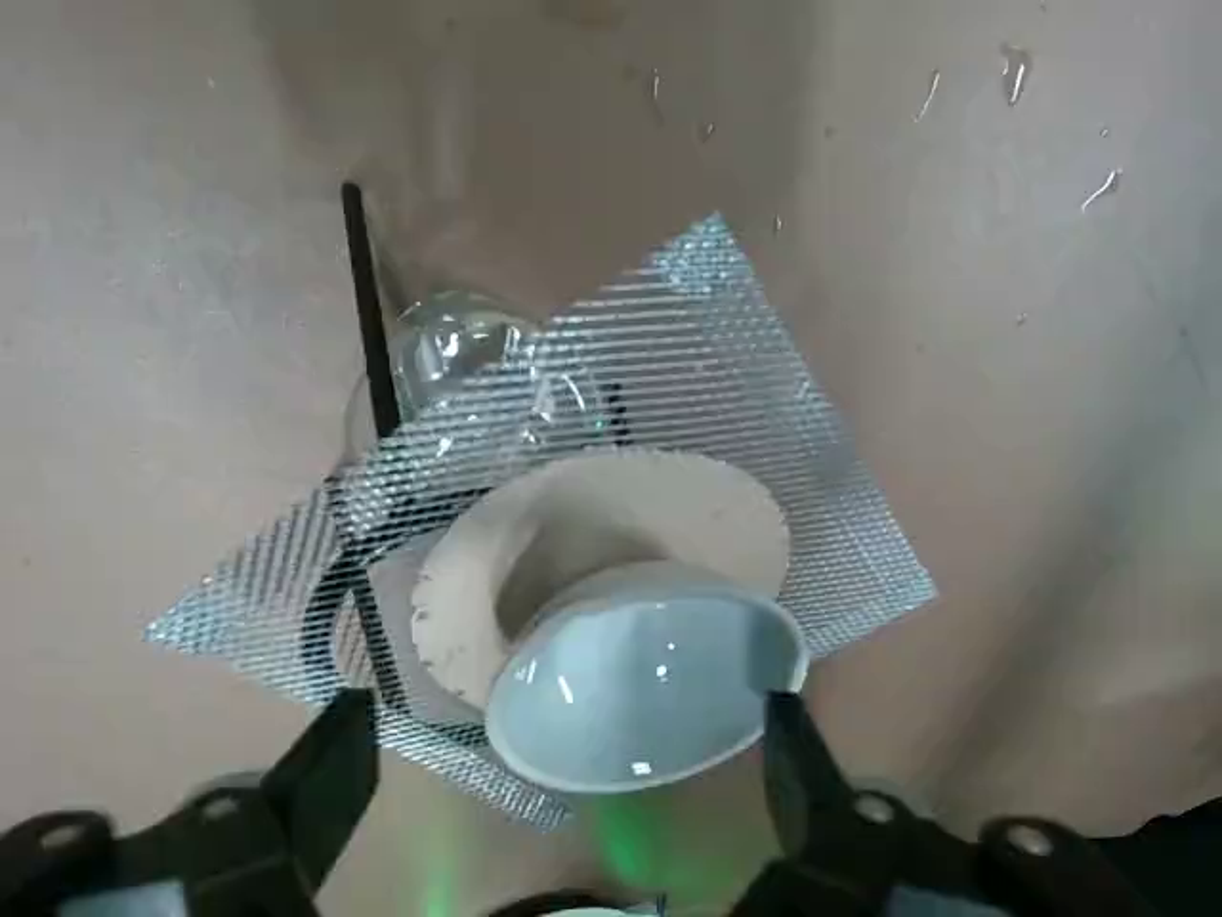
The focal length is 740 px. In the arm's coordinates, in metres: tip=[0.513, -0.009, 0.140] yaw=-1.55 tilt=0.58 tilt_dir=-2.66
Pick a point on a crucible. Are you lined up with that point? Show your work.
Crucible: at (640, 688)
Where the gripper would land: (575, 709)
Error right in the picture ≈ 0.012 m
Error up in the picture ≈ 0.011 m
Picture right, in the arm's axes = (cos(yaw), sin(yaw)) = (cos(-1.55), sin(-1.55)) = (0.021, -1.000)
Picture up, in the arm's axes = (-sin(yaw), cos(yaw)) = (1.000, 0.021)
Move = error right · picture right + error up · picture up = 0.012 · (0.021, -1.000) + 0.011 · (1.000, 0.021) = (0.011, -0.012) m
Goal = tip + move = (0.513, -0.009) + (0.011, -0.012) = (0.524, -0.021) m
Distance to move = √(0.011² + (-0.012)²) = 0.016 m
Lined up (within 0.02 m)? 0.016 < 0.02, so yes
